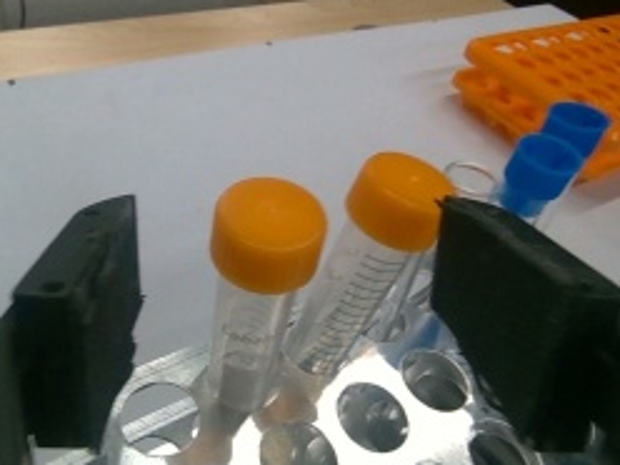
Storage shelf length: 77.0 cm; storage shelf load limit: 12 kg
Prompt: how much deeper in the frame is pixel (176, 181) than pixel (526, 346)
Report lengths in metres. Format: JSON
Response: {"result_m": 0.211}

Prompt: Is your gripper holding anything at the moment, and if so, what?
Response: Nothing clearly held; the jaws are open

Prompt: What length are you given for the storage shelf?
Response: 77.0 cm

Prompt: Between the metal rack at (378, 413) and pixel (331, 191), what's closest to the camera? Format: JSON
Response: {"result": "metal rack at (378, 413)"}

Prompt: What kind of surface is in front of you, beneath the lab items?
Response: A white tabletop

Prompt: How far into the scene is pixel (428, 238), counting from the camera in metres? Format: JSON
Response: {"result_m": 0.099}

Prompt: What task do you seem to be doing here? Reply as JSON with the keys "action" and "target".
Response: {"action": "pick up or place", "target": "orange-capped tube"}

